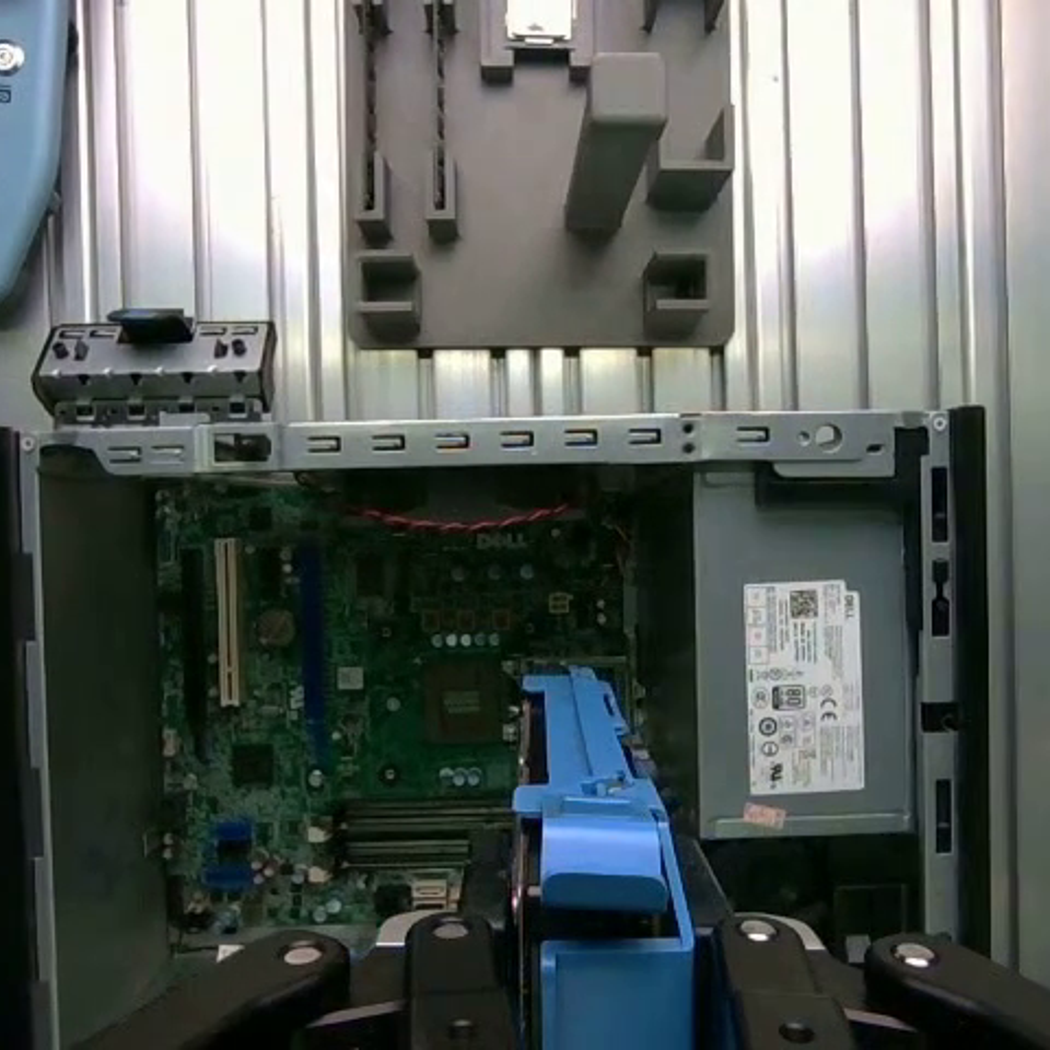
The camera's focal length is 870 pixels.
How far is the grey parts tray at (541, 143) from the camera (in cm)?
44.6
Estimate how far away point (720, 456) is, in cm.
29.9
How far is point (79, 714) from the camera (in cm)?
33.6
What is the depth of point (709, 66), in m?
0.47
